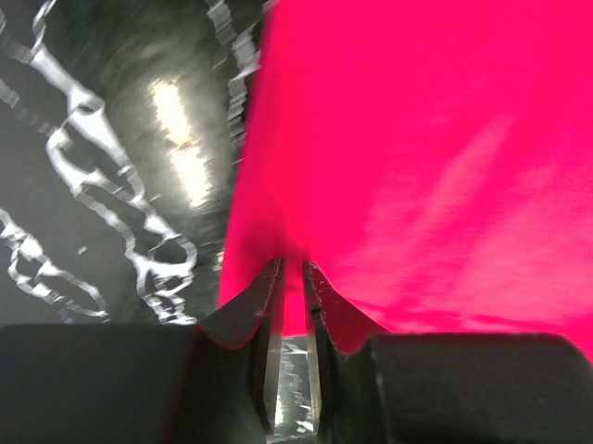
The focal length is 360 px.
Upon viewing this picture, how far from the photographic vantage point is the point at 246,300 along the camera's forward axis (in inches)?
3.94

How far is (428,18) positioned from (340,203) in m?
0.07

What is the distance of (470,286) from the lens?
16.6 cm

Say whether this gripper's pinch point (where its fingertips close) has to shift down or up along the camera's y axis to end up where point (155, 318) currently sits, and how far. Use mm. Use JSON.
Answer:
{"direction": "down", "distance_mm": 24}

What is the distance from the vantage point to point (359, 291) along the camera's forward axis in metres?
0.17

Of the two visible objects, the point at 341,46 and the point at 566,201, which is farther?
the point at 566,201

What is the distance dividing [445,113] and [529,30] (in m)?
0.03

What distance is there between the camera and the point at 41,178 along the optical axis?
0.436 ft

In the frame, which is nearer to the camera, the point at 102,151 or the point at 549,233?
the point at 102,151

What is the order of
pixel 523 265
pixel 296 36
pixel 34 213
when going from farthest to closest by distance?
pixel 523 265
pixel 34 213
pixel 296 36

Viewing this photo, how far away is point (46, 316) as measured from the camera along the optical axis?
0.16m

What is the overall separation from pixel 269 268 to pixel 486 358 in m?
0.10

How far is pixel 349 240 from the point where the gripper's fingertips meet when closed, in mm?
27

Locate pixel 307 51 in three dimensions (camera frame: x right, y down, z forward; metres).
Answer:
(0.003, -0.057, 0.118)

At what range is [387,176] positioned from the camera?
0.454 feet

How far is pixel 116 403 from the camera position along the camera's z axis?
0.101 ft

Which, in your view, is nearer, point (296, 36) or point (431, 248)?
point (296, 36)

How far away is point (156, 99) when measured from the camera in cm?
12.5

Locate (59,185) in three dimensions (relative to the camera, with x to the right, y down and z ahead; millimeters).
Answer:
(-90, -15, 135)

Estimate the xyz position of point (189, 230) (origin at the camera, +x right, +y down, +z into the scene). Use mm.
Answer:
(-44, 2, 148)

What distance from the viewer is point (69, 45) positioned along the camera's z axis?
0.12 m

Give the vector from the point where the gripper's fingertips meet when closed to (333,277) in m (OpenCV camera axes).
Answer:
(0.017, 0.004, 0.011)

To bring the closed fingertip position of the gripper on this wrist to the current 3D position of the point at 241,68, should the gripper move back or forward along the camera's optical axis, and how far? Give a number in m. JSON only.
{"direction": "back", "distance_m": 0.026}

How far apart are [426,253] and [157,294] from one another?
0.393 ft

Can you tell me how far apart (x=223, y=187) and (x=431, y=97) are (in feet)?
0.27

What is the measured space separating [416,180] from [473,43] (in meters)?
0.05

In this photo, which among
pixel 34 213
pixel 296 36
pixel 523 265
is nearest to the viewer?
pixel 296 36
